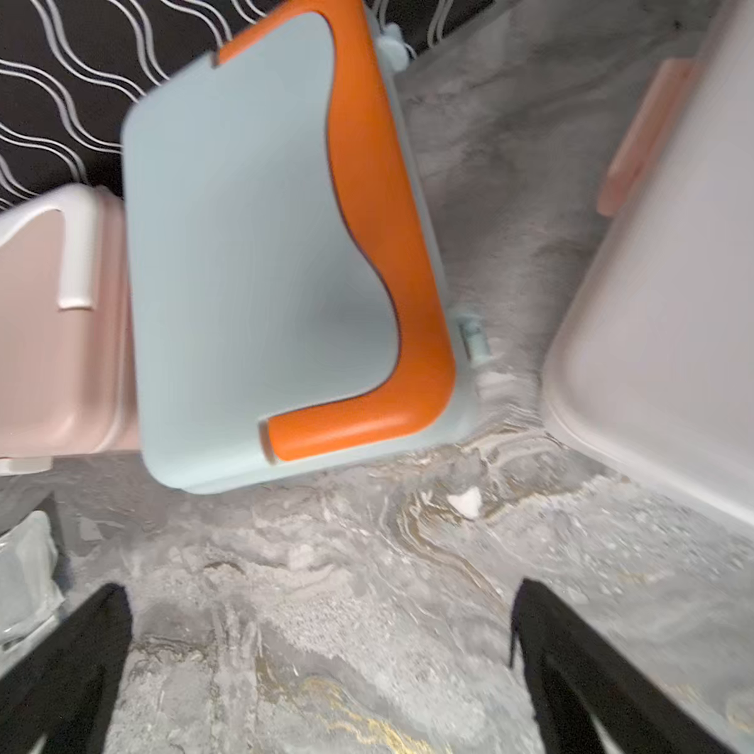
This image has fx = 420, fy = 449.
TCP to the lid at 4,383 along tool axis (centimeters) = 15.3
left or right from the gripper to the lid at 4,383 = left
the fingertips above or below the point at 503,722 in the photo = above
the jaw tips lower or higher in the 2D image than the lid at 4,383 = lower
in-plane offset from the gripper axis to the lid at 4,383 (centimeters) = left by 19.0 / down by 3.0
